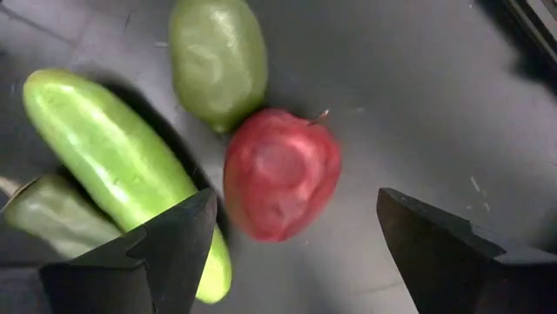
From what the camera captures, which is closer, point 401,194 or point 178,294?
point 178,294

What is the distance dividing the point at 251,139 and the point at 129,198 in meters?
0.078

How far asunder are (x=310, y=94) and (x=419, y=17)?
9.6cm

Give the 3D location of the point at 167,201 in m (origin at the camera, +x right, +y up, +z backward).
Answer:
(-0.066, -0.028, -0.171)

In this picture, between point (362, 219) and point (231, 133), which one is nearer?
point (231, 133)

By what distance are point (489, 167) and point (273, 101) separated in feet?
0.609

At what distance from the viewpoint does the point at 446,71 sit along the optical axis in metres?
0.212

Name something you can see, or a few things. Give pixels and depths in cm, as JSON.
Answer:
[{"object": "green fruit", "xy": [218, 57], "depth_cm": 14.7}, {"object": "dark red apple", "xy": [280, 173], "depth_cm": 15.1}]

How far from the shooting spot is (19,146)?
0.619 ft

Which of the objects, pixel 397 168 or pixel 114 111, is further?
pixel 397 168

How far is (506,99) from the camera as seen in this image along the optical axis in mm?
221

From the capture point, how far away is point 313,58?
19.8 cm

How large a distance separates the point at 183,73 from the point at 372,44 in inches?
5.27

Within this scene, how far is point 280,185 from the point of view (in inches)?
5.98

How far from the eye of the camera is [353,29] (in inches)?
7.78

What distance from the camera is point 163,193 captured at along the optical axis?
169mm

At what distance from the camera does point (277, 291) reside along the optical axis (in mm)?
234

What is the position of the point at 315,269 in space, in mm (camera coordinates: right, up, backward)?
(31, -95, -234)
